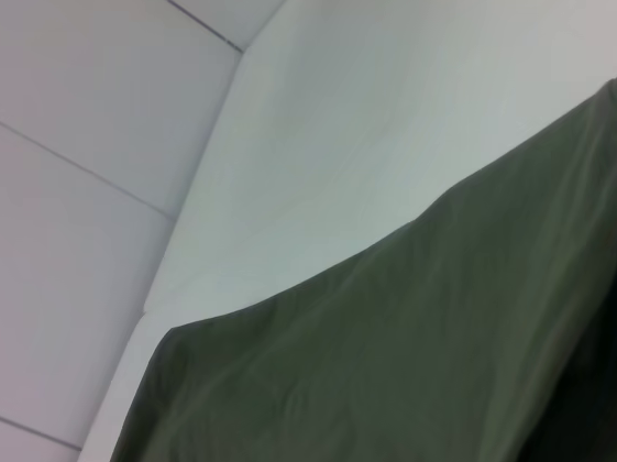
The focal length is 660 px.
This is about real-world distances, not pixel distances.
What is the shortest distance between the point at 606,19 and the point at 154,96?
0.91 m

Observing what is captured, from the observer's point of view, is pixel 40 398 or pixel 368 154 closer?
pixel 368 154

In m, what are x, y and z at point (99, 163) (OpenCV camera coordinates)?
(-0.334, -0.108, 1.073)

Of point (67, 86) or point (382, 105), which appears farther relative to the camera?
point (67, 86)

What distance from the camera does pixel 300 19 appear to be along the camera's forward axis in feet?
3.41

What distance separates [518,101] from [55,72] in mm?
885

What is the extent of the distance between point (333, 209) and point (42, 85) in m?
0.71

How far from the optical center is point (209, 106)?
1211 millimetres

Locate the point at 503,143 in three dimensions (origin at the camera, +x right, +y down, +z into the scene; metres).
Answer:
(0.111, -0.050, 0.383)

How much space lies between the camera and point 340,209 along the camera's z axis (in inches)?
21.13

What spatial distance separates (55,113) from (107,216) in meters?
0.18

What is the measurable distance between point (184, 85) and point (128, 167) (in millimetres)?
199

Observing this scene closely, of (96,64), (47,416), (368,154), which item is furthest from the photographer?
(96,64)

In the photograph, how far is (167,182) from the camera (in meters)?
1.12

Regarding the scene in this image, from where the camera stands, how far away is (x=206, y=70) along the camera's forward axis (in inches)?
48.27

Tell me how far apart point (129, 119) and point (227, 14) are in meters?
0.27

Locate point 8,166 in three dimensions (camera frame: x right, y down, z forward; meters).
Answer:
(-0.445, -0.095, 1.000)

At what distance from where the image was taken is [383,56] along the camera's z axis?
0.64 metres

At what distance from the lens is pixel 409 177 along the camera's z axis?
0.46 meters

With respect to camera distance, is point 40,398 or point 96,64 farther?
point 96,64

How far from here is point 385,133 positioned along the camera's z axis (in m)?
0.54

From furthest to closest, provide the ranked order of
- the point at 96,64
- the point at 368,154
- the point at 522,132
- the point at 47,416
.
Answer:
the point at 96,64
the point at 47,416
the point at 368,154
the point at 522,132

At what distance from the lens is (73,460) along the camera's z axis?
0.91 m
